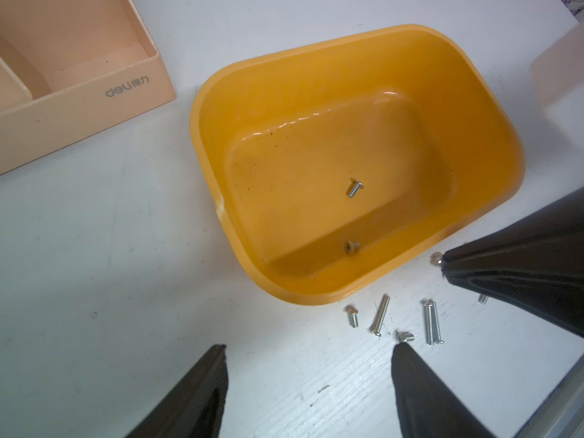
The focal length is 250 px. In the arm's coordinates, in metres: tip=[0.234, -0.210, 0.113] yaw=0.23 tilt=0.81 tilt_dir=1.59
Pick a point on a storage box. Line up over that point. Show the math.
Storage box: pixel (66, 72)
Spot straight below the gripper: (285, 328)
Offset right in the image ≈ -0.187 m
Offset up in the image ≈ 0.190 m
Image right, in the arm's axes = (cos(yaw), sin(yaw)) = (cos(0.23), sin(0.23)) = (0.974, 0.228)
Image up, in the arm's axes = (-sin(yaw), cos(yaw)) = (-0.228, 0.974)
Move = offset right × image right + offset up × image up = -0.187 × (0.974, 0.228) + 0.190 × (-0.228, 0.974) = (-0.225, 0.142) m
Goal = tip + move = (0.234, -0.210) + (-0.225, 0.142) = (0.009, -0.068) m
Length of the move = √((-0.225)² + 0.142²) = 0.266 m
Lined up before the move (within 0.02 m)? 0.266 ≥ 0.02, so no
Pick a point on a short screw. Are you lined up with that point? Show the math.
Short screw: pixel (351, 311)
Spot straight below the gripper: (285, 328)
Offset right in the image ≈ 0.054 m
Offset up in the image ≈ 0.011 m
Image right, in the arm's axes = (cos(yaw), sin(yaw)) = (cos(0.23), sin(0.23)) = (0.974, 0.228)
Image up, in the arm's axes = (-sin(yaw), cos(yaw)) = (-0.228, 0.974)
Move = offset right × image right + offset up × image up = 0.054 × (0.974, 0.228) + 0.011 × (-0.228, 0.974) = (0.050, 0.023) m
Goal = tip + move = (0.234, -0.210) + (0.050, 0.023) = (0.284, -0.187) m
Length of the move = √(0.050² + 0.023²) = 0.055 m
Lined up (within 0.02 m)? 0.055 ≥ 0.02, so no
